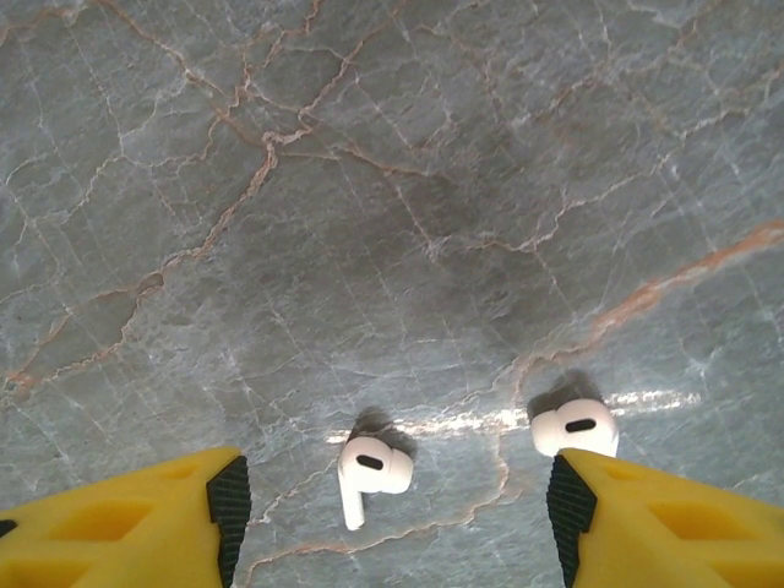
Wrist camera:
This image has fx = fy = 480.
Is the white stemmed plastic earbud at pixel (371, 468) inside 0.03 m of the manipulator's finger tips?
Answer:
Nope.
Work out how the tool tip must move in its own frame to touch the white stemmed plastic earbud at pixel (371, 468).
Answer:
0.008 m to the left; 0.033 m down; 0.032 m forward.
